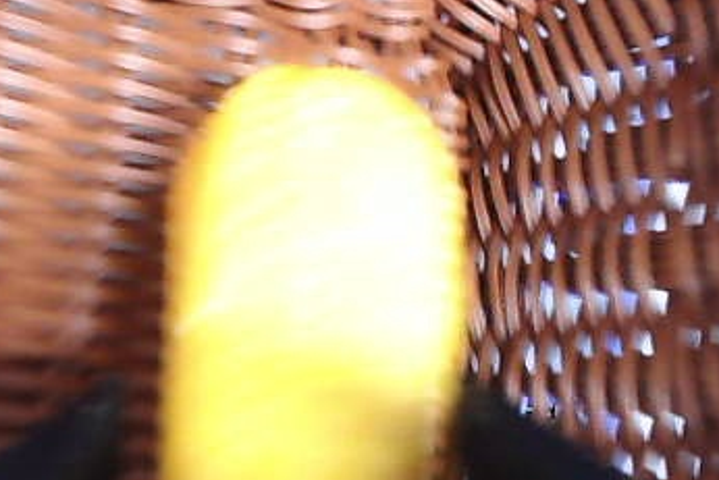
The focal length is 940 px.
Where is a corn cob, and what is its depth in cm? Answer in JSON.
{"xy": [304, 360], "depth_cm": 11.8}
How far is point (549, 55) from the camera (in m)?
0.178
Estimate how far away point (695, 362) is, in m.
0.144
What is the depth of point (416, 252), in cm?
12.4
